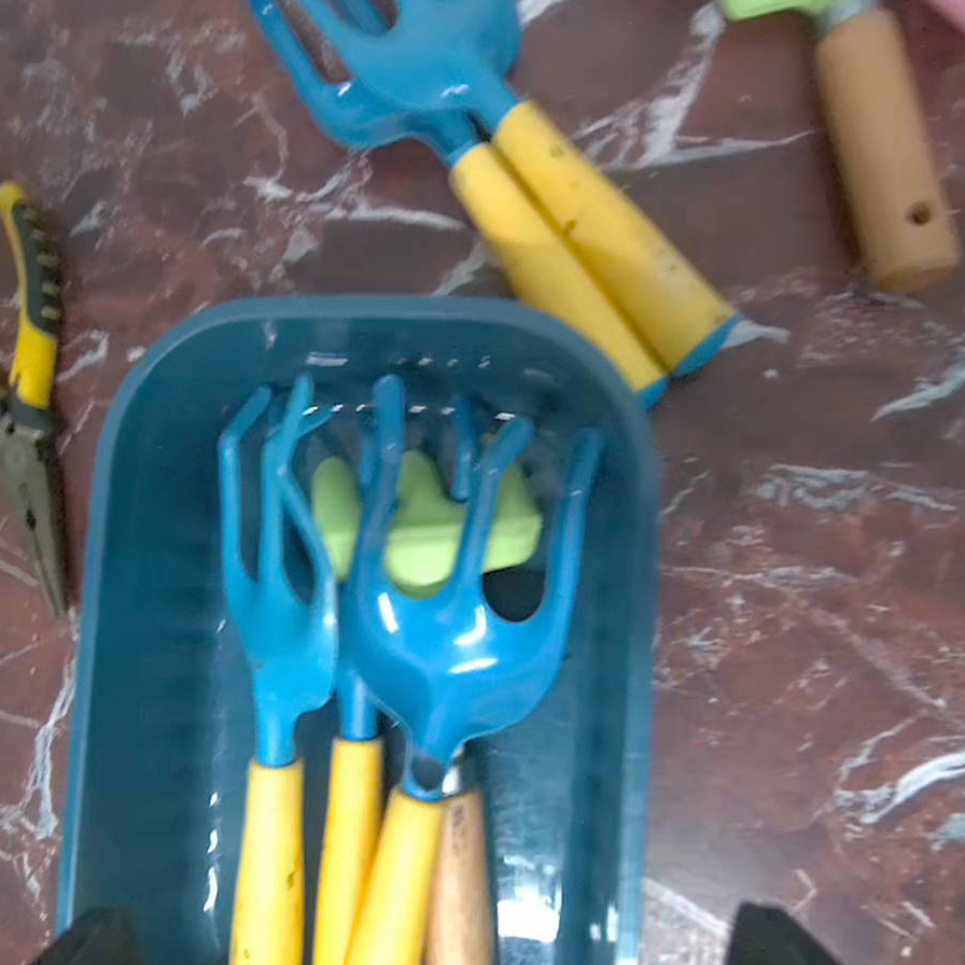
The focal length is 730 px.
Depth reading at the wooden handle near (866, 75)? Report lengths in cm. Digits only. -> 22.6
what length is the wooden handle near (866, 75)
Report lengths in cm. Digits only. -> 8.4
